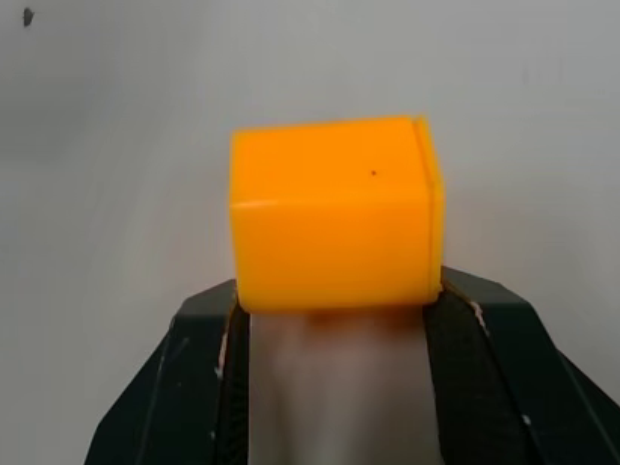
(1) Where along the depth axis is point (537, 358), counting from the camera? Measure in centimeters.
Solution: It's 6.7 cm away.
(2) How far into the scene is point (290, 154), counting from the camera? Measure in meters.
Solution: 0.087 m.
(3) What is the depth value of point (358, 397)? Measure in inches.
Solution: I'd say 3.8 in.
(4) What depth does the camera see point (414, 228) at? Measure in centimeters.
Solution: The depth is 8.1 cm.
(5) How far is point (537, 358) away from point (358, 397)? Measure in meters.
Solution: 0.037 m
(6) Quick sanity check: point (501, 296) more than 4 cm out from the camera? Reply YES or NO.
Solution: YES
